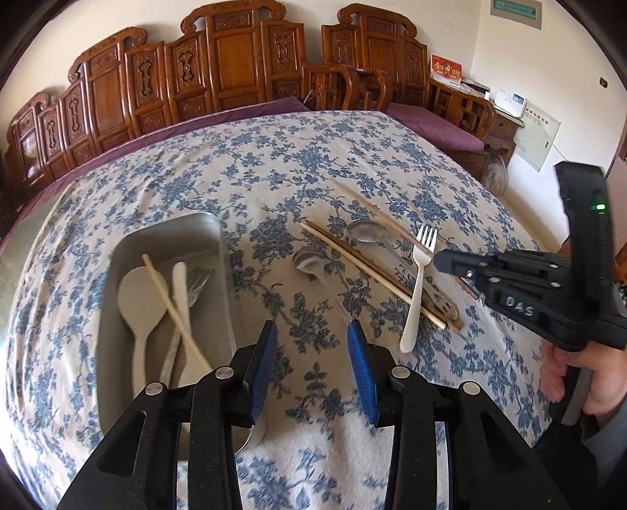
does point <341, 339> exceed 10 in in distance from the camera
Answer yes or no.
No

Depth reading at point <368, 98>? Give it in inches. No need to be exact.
29

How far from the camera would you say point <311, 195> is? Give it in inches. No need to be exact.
13

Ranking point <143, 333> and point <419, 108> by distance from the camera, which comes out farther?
point <419, 108>

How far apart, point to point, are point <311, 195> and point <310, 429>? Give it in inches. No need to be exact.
11

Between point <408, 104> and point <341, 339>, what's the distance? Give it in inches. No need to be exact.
61

